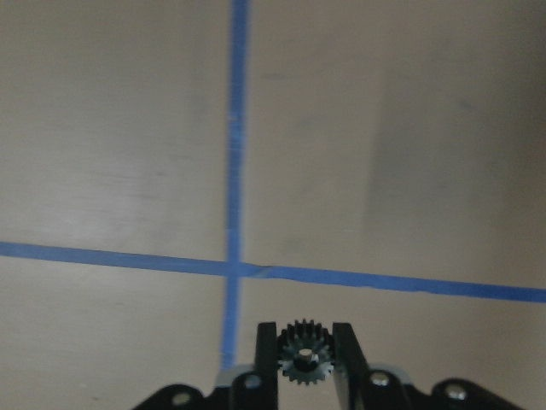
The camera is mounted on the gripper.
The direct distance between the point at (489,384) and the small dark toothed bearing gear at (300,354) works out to 202 mm.
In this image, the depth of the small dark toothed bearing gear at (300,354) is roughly 145 mm.
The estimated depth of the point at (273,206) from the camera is 243 mm.
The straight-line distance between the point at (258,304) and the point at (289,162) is 96 mm.
